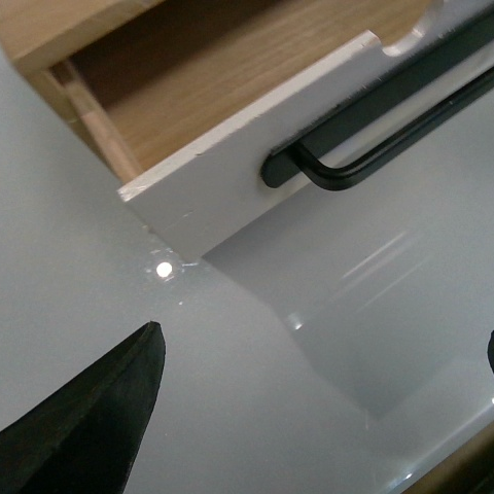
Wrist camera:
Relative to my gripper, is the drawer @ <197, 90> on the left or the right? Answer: left
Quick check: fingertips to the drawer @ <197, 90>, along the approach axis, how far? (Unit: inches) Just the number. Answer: 8.6
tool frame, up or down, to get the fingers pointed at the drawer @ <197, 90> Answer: up
